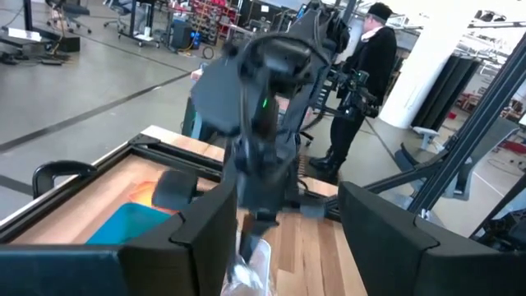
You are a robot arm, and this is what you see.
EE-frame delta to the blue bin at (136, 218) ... 22.5 cm to the left, 20.2 cm down, 27.8 cm forward
